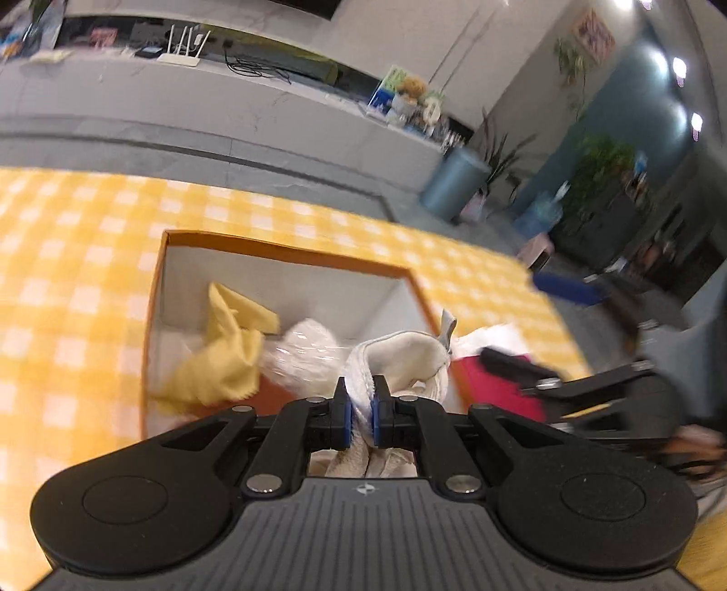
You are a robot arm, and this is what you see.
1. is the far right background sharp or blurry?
It's blurry, well out of focus compared with the middle of the shot.
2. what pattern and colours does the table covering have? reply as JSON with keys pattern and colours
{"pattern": "checked", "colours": ["yellow", "white"]}
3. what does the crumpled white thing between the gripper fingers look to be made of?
It looks like soft fabric, probably a thin cloth.
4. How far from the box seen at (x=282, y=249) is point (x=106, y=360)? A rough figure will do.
~178 millimetres.
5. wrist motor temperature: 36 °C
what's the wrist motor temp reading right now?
36 °C
